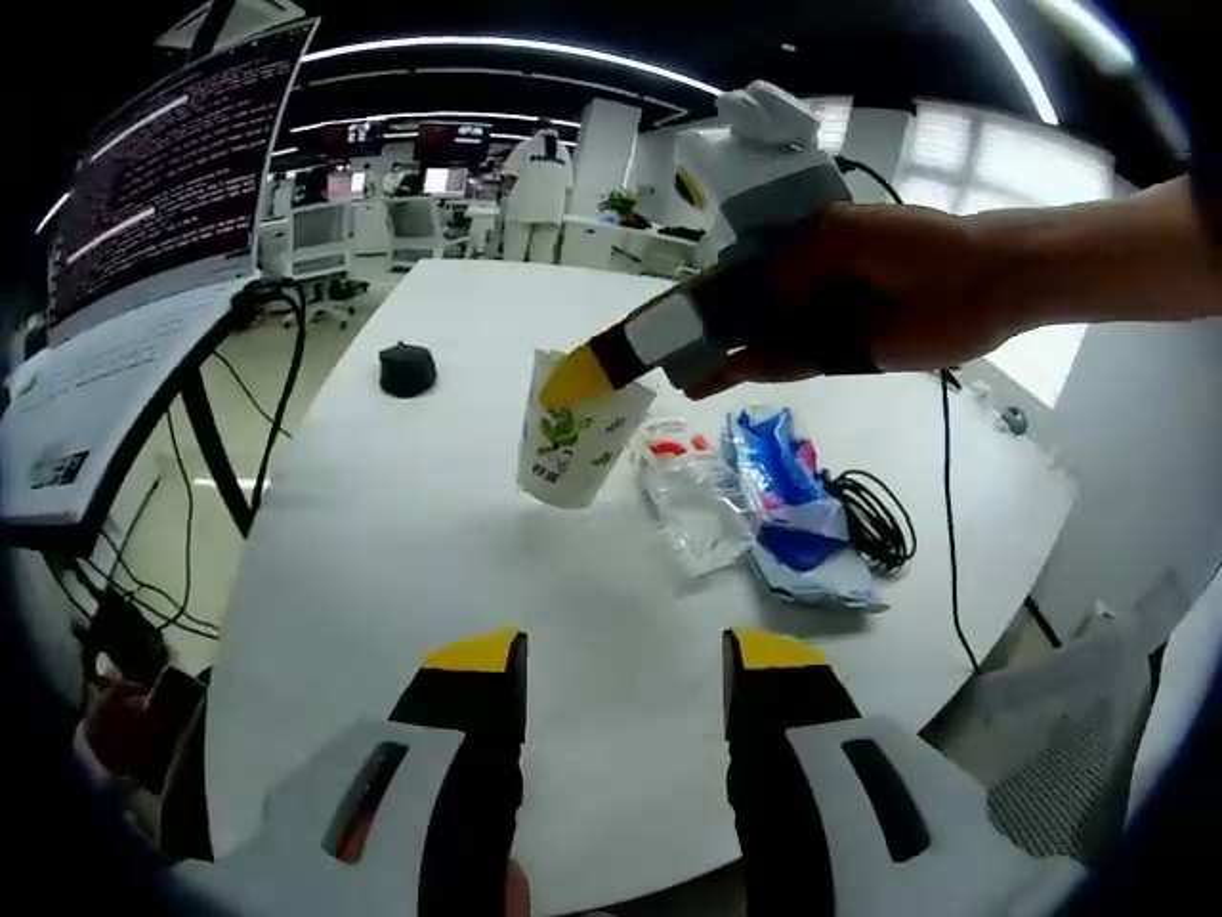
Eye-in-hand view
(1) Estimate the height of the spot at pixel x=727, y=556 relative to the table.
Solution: It's 0.0cm up.
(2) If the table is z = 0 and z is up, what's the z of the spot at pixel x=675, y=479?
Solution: Its height is 3.7cm.
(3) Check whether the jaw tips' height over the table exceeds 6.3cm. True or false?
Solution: true
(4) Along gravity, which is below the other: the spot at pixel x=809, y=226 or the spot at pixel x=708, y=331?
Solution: The spot at pixel x=708, y=331 is lower.
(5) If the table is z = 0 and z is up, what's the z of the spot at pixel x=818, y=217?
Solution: Its height is 22.7cm.
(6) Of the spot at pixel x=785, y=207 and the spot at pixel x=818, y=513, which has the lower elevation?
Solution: It's the spot at pixel x=818, y=513.
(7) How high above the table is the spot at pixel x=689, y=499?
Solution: It's 2.5cm up.
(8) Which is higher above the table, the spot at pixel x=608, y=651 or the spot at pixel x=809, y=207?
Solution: The spot at pixel x=809, y=207 is higher.
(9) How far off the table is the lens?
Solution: The camera is at 20.8cm.
